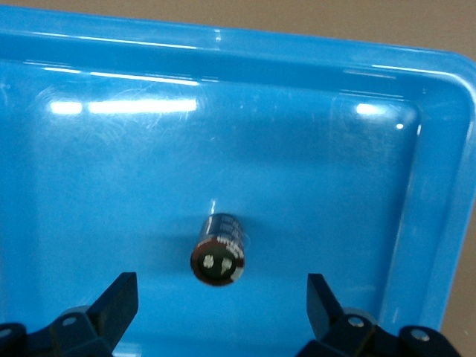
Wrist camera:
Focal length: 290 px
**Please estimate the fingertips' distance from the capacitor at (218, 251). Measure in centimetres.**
about 2.4 cm

